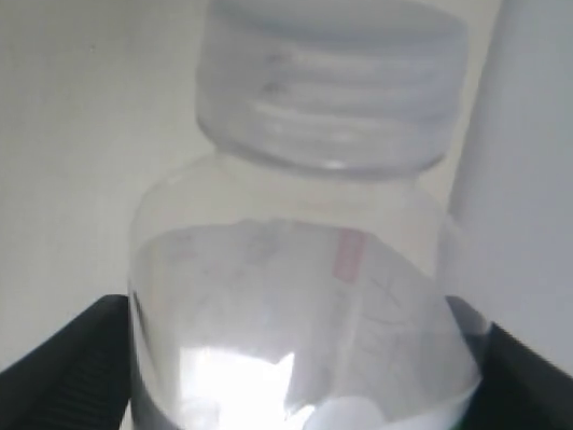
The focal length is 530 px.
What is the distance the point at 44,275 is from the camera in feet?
0.770

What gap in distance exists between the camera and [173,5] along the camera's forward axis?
22.4cm

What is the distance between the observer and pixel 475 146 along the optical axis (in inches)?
15.01

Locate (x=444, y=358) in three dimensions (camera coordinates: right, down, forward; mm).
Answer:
(32, 29, 111)

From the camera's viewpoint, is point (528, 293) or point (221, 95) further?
point (528, 293)

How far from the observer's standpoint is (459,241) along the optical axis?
1.332 ft

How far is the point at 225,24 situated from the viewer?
9.61 inches

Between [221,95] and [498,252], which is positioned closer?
[221,95]

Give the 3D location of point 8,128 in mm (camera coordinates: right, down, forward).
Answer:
(-107, -33, 202)

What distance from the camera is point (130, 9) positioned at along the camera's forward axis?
0.699 ft

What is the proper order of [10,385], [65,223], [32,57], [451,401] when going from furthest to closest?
[65,223] > [32,57] > [451,401] > [10,385]

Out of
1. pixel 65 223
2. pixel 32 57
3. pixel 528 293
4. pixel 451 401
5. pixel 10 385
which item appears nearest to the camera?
pixel 10 385

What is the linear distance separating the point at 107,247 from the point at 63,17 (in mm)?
103

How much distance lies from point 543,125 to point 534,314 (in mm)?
127

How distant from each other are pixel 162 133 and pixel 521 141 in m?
0.239

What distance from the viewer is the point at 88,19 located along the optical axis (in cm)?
20.5

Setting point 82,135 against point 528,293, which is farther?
point 528,293

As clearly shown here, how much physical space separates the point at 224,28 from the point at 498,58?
0.667ft

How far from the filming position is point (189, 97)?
246 millimetres

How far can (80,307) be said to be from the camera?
252 millimetres

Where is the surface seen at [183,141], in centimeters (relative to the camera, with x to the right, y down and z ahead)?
(-4.9, -3.5, 25.3)

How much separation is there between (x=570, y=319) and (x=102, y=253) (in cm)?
28.9

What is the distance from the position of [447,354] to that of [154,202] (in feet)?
0.568
